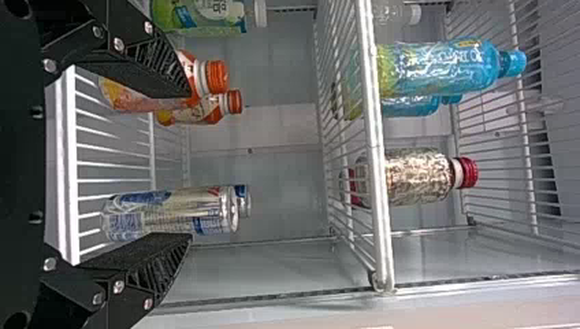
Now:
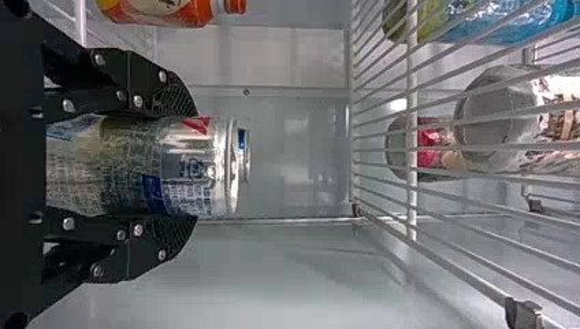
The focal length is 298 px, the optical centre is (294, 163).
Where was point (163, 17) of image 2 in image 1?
[194, 122]
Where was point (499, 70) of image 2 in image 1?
[367, 153]
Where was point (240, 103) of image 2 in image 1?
[246, 159]
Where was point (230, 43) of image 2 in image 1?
[237, 119]
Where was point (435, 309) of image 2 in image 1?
[343, 282]
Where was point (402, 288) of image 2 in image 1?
[333, 274]
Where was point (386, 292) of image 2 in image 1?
[322, 276]
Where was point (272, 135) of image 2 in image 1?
[270, 180]
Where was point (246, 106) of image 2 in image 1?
[251, 161]
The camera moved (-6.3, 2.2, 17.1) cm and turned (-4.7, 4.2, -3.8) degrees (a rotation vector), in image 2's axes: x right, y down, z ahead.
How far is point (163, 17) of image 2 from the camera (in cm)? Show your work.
In image 1: (194, 122)
Lens distortion: small
Without the rotation = (194, 122) rotated by (4.7, -4.2, 3.8) degrees = (171, 88)
Disparity in y = 88 − 17 = 71 px
Pixels from centre = 88 − 163 = -75 px
Depth = (focal length × move down − pixels from centre × move ahead) / disparity = (298 × 2.2 − (-75) × 17.1) / 71 = (655.6 − (-1282.5)) / 71 = 1938.1 / 71 = 27.3 cm
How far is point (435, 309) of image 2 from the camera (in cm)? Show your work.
In image 1: (343, 282)
Lens distortion: small
Without the rotation = (343, 282) rotated by (4.7, -4.2, 3.8) degrees = (313, 256)
Disparity in x = 313 − 435 = -122 px
Pixels from centre = 313 − 294 = 19 px
Depth = (focal length × move right − pixels from centre × move ahead) / disparity = (298 × (-6.3) − 19 × 17.1) / (-122) = (-1877.4 − 324.9) / (-122) = -2202.3 / (-122) = 18.1 cm
